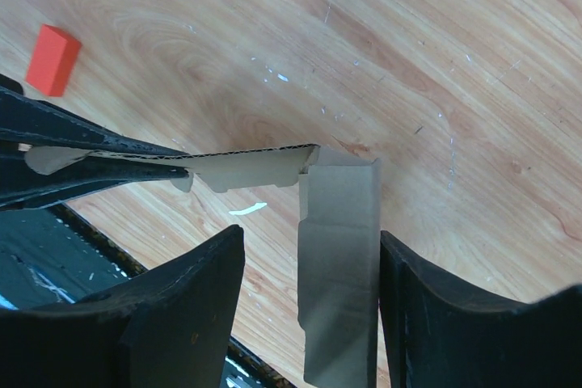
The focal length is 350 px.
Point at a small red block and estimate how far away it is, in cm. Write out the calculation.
Location: (56, 48)
Edge pixels: (41, 90), (63, 30)
Size in pixels = sqrt((63 - 41)^2 + (90 - 30)^2) = 64 px
Actual size: about 5.2 cm
Depth = focal length * actual size / size in pixels = 350 * 5.2 / 64 = 28.4 cm
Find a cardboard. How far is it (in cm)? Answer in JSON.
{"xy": [338, 178], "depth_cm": 11.4}
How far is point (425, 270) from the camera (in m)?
0.095
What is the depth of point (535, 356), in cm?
4.0
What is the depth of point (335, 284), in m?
0.117
